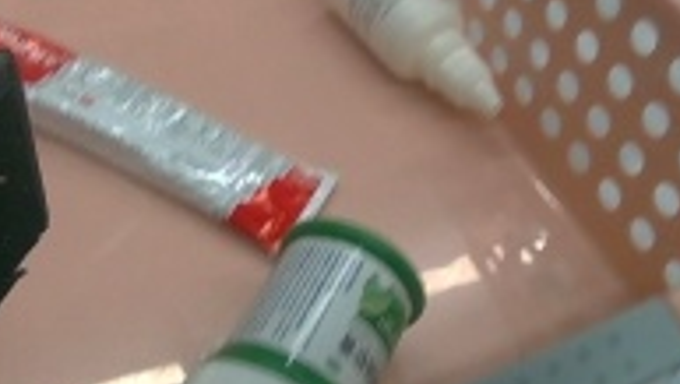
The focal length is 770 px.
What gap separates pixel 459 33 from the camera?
0.820 ft

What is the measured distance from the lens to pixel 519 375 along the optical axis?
11.6 centimetres

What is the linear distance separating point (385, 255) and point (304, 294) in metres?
0.021

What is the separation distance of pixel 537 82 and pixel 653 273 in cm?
6.7

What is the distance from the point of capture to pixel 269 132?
249 mm

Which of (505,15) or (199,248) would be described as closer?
(199,248)

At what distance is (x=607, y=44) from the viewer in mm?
202

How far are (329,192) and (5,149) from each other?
6.12 inches

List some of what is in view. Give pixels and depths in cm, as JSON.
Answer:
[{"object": "jar", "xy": [315, 336], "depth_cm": 16.6}]

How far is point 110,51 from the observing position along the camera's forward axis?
26.4 cm

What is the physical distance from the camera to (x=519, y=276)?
0.224 meters

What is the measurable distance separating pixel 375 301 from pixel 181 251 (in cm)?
6.8

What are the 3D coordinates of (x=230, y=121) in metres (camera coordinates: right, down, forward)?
(-0.035, -0.023, 0.250)

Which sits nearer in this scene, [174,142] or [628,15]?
[628,15]

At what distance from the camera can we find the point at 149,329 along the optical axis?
20.3cm

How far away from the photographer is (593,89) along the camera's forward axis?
0.212 meters

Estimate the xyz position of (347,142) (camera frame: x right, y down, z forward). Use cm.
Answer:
(0.3, -1.6, 24.9)

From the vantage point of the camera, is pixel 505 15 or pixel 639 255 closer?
pixel 639 255
